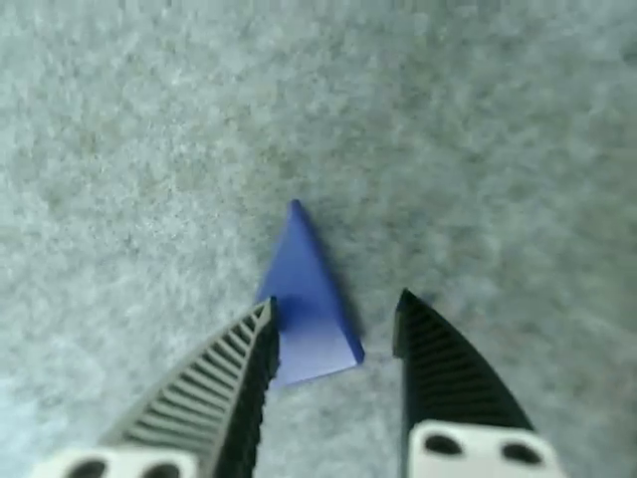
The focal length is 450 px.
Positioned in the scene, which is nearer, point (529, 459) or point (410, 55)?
point (529, 459)

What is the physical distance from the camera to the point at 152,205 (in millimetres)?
133

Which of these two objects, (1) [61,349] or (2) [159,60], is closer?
(2) [159,60]

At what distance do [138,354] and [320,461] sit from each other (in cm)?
6.6

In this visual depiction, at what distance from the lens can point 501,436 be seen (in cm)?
7.4

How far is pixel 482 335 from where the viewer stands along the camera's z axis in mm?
125

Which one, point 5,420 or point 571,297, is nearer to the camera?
point 571,297

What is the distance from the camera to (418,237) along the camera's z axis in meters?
0.12

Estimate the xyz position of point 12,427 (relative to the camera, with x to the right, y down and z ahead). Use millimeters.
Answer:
(-105, 65, 154)

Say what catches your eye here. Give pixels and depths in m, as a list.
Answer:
- dark blue triangle [305, 299]: 0.121 m

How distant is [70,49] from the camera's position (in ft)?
0.41

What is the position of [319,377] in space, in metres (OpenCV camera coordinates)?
(0.001, 0.041, 0.133)

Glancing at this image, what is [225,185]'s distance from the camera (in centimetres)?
12.7

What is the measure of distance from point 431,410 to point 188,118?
9.6 cm

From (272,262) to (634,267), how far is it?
0.308ft

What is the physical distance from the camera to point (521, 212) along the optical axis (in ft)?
0.38

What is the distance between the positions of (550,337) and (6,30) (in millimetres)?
174

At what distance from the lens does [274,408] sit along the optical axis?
0.14m
